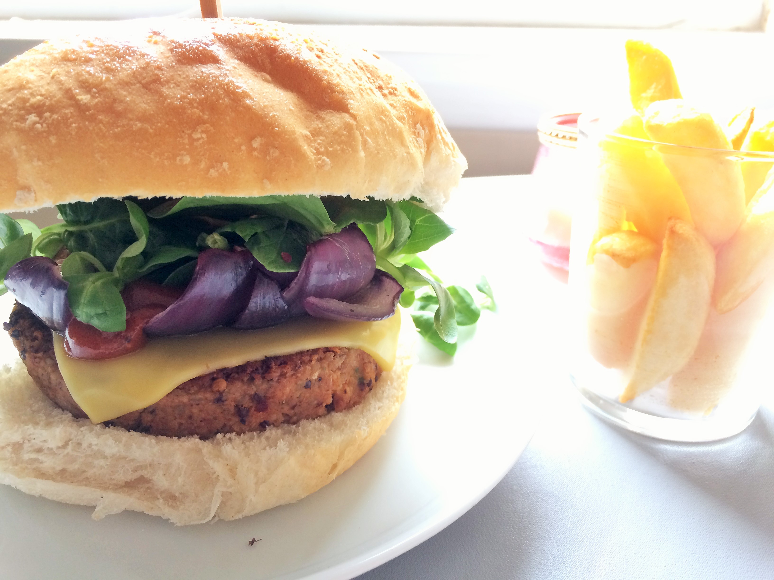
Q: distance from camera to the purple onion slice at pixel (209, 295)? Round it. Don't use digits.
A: twenty-two centimetres
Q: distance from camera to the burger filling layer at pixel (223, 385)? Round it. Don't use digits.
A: twenty-two centimetres
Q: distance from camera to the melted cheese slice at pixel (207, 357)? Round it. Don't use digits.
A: twenty-two centimetres
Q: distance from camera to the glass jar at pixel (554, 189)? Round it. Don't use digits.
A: thirty-five centimetres
